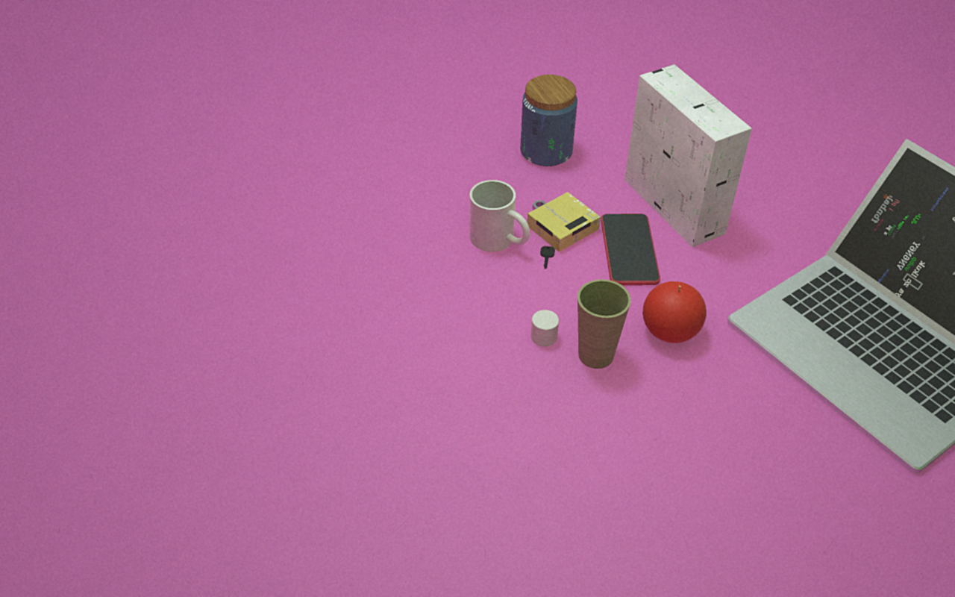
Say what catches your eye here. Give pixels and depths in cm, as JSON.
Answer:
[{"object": "phone", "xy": [630, 249], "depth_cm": 147.4}, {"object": "cylinder", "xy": [545, 327], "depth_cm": 133.0}]

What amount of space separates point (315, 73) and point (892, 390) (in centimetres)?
108.2

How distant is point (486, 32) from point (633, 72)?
0.29 metres

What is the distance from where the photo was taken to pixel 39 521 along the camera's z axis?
3.813ft

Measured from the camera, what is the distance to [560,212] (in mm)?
1502

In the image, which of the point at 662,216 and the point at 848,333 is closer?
the point at 848,333

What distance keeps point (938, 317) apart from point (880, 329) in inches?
3.08

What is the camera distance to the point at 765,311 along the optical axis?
1.39 m

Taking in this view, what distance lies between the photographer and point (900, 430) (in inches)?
49.10

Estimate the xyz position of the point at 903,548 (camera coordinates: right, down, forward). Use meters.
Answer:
(0.479, 0.282, 1.148)

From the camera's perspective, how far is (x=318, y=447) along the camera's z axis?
1.24 meters

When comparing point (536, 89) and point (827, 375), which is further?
point (536, 89)

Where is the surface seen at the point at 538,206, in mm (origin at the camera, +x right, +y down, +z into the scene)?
(92, -140, 1549)

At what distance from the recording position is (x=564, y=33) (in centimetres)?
189.0

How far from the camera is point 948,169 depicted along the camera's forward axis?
1359mm

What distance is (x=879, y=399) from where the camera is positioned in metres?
1.28

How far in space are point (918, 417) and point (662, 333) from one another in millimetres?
329
